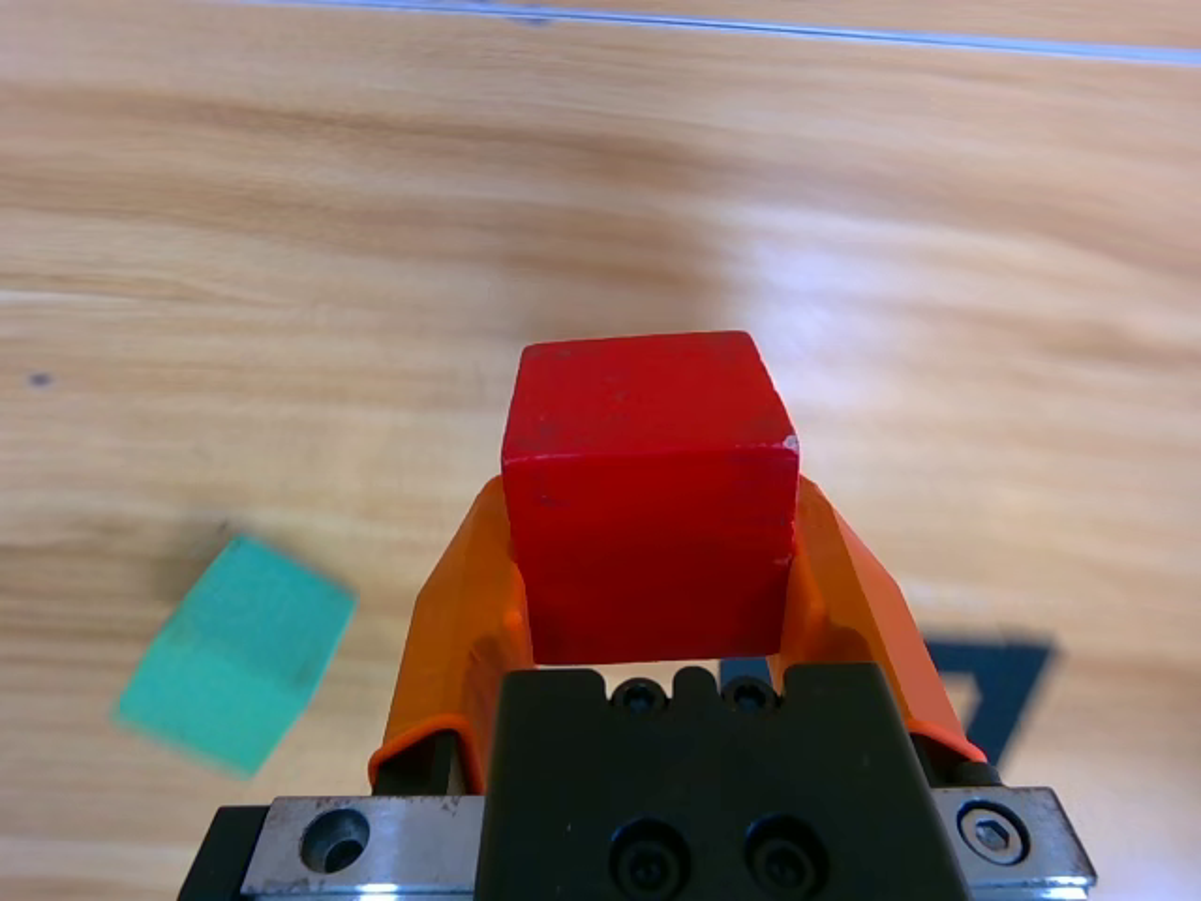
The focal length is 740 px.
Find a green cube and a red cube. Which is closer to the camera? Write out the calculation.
Green cube: at (237, 652), depth ≈ 18.4 cm
Red cube: at (648, 487), depth ≈ 10.5 cm
Compare the depths: 10.5 < 18.4
Closer to the camera: red cube
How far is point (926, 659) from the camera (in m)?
0.10
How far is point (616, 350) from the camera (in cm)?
12.7
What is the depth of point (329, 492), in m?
0.20
